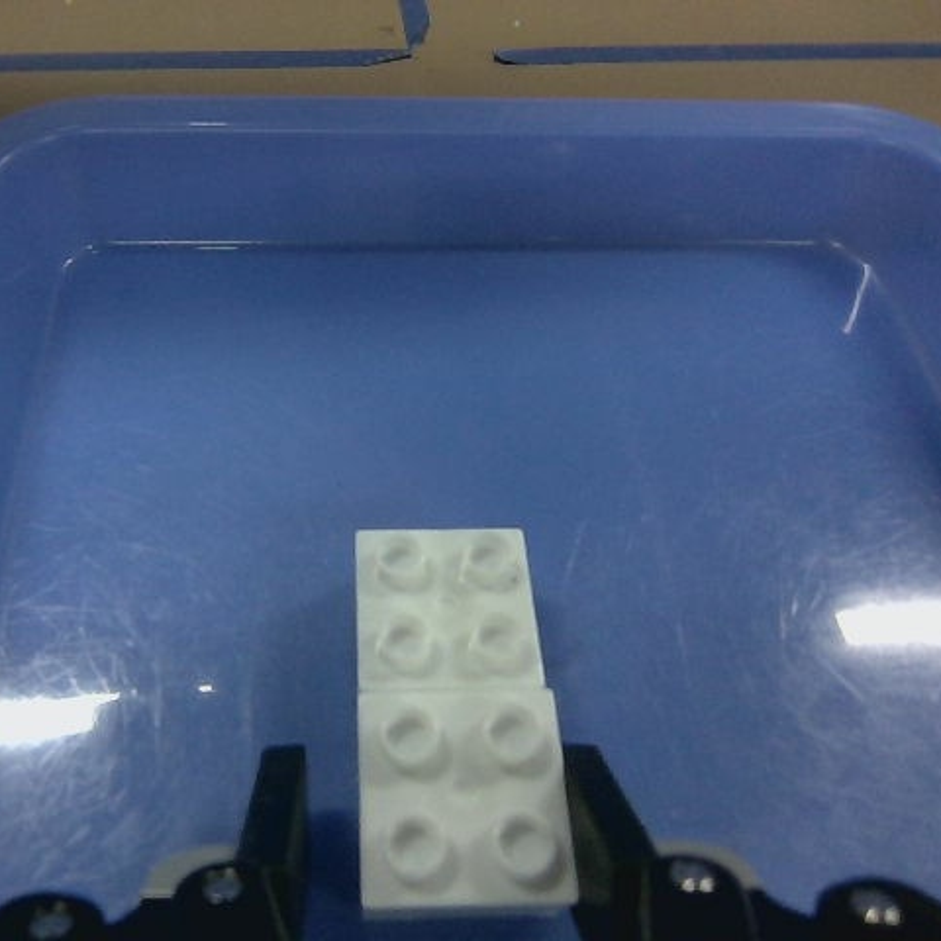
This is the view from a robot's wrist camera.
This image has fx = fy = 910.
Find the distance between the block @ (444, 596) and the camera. 16.5 centimetres
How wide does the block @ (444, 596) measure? 3.1 centimetres
